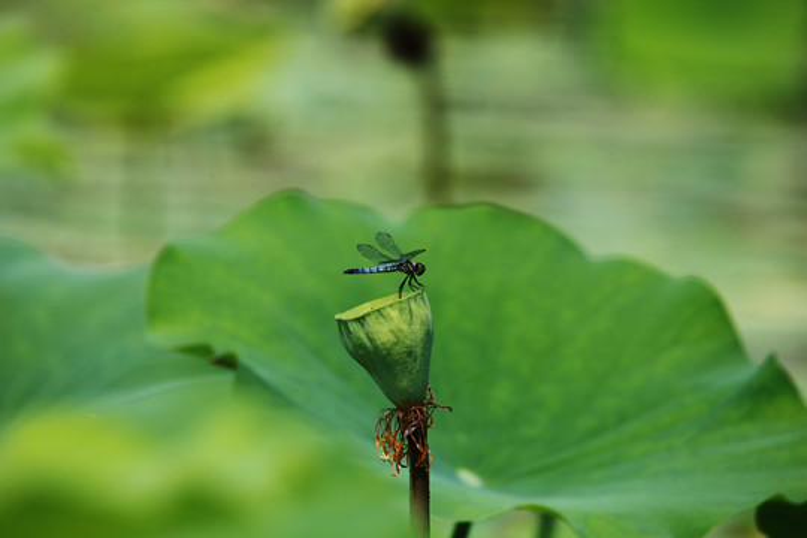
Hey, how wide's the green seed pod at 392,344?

About 42 mm, judging by the image.

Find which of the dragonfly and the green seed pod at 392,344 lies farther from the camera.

Probably the dragonfly.

